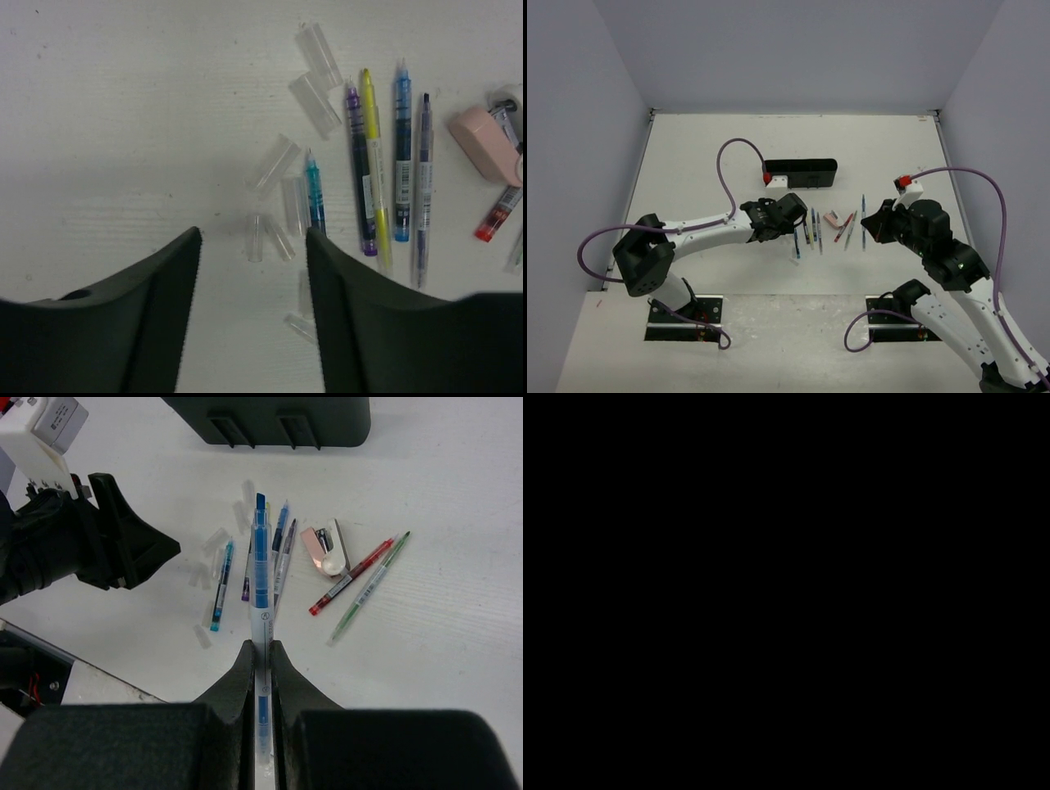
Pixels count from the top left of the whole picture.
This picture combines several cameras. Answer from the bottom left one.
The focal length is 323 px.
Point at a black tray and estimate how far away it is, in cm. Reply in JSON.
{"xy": [270, 417], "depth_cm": 35.6}
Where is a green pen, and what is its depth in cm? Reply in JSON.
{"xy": [369, 590], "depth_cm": 33.6}
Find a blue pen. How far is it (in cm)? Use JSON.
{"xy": [260, 560], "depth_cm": 12.4}
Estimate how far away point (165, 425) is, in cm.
49.4
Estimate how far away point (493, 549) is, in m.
0.30
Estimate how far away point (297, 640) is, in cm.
36.4
